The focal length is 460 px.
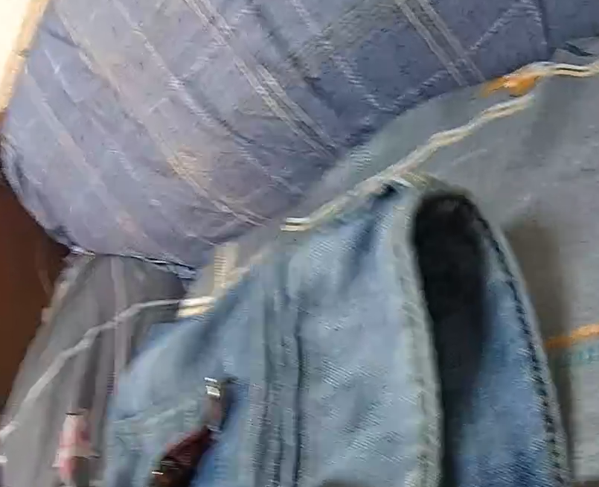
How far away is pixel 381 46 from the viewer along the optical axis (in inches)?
14.08

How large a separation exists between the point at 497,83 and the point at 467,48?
4.5 centimetres

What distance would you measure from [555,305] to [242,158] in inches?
15.02

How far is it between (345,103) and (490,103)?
14.3cm

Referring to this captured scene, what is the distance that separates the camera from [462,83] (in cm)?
35.2

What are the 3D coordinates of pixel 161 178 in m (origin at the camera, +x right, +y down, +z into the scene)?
(-0.167, -0.085, 0.538)

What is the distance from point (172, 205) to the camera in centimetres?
55.6

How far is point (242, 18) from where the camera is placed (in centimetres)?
39.5

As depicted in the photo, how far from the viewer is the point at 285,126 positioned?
43.7 centimetres

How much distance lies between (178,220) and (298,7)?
0.983ft

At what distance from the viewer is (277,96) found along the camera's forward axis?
0.42 metres

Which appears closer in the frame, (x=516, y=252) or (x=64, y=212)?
(x=516, y=252)

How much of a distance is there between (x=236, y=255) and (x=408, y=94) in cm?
26.4

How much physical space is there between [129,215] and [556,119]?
530mm

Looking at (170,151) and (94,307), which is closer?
(170,151)

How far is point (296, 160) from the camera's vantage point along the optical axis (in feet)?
1.51

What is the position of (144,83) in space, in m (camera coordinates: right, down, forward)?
(-0.179, -0.187, 0.480)

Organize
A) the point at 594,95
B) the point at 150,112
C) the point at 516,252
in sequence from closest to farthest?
the point at 516,252 → the point at 594,95 → the point at 150,112

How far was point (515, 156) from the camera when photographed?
0.728ft

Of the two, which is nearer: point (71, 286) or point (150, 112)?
point (150, 112)

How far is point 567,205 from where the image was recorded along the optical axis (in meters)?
0.17

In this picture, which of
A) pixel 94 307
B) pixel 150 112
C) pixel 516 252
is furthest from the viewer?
pixel 94 307

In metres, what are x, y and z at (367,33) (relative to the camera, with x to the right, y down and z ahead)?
(0.044, -0.179, 0.355)
